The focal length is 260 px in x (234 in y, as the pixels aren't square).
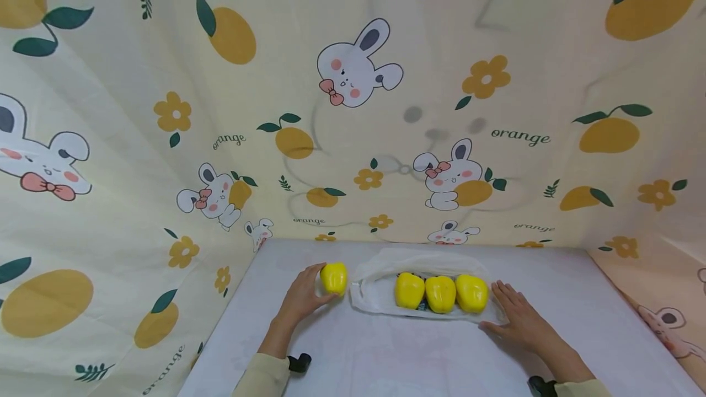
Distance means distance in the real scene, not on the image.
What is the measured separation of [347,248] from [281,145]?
1.464 feet

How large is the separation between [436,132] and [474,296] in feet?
1.387

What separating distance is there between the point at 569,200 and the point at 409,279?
429mm

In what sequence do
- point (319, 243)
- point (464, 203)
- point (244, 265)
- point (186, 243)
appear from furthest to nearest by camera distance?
point (319, 243)
point (244, 265)
point (464, 203)
point (186, 243)

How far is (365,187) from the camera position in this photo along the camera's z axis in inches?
25.68

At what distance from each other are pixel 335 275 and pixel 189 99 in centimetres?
53.4

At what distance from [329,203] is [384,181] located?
17.6 cm

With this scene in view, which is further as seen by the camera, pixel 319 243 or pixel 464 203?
pixel 319 243

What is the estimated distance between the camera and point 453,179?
60.9 centimetres

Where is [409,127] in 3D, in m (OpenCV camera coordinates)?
(0.126, -0.158, 0.529)

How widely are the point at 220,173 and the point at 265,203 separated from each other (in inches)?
7.77

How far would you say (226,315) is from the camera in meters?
0.706

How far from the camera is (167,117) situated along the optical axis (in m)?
0.465

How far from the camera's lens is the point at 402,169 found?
1.990 ft

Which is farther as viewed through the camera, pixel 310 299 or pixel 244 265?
pixel 244 265

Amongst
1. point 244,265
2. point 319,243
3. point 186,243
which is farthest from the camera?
point 319,243

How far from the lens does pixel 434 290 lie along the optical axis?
2.074 feet

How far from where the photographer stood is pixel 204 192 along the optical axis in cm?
60.2

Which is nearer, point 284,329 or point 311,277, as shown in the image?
point 284,329

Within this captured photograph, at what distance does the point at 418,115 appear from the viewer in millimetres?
510

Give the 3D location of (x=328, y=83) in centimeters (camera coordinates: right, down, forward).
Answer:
(-3.2, -22.1, 45.8)

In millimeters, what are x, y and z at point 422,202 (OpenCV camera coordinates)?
(195, 13, 681)

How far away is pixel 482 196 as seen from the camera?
645 mm
